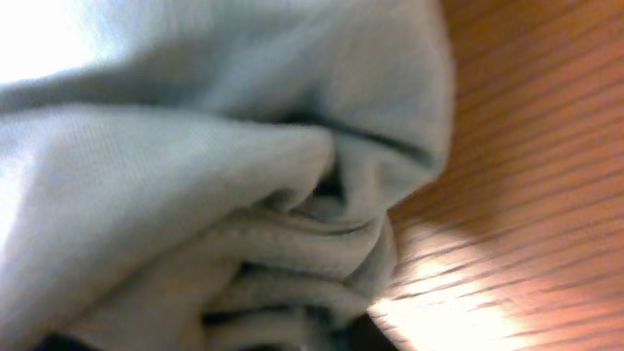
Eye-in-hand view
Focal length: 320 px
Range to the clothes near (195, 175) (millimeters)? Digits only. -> 59
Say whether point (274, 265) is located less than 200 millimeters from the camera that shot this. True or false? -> true
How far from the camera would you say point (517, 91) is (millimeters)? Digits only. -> 72
